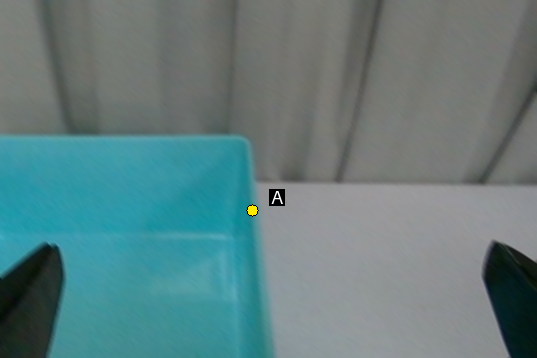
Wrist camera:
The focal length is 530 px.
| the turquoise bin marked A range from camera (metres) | 0.348 |
